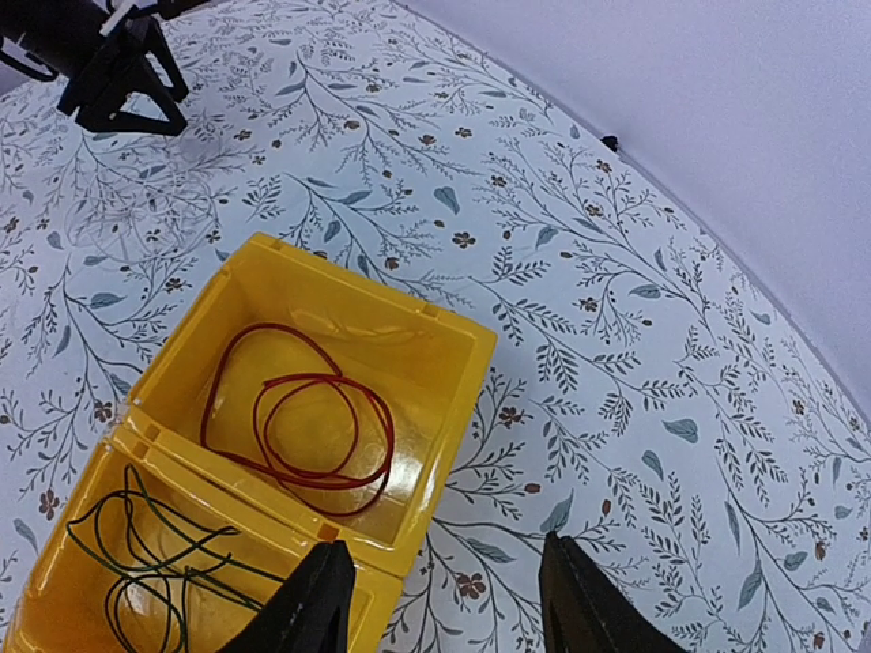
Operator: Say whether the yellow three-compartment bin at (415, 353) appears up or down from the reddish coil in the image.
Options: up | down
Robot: up
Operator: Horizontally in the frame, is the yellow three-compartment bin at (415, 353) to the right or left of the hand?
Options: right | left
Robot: left
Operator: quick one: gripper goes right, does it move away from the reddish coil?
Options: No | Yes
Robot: Yes
